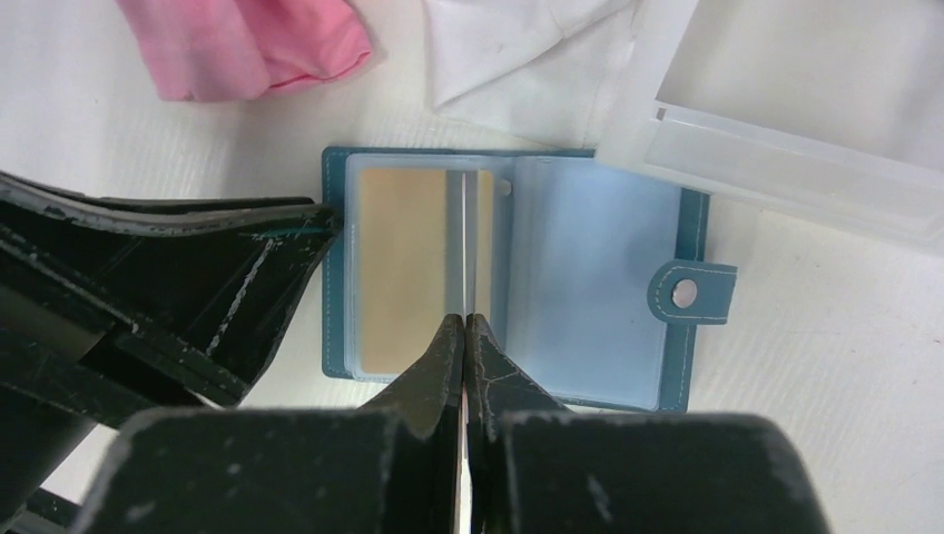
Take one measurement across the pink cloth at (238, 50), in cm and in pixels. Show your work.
True size ~ 9.3 cm
Edges: (140, 50), (371, 50)
Size in the image = 371 - 140 = 231 px
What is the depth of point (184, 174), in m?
0.225
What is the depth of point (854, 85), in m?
0.176
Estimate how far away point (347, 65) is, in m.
0.198
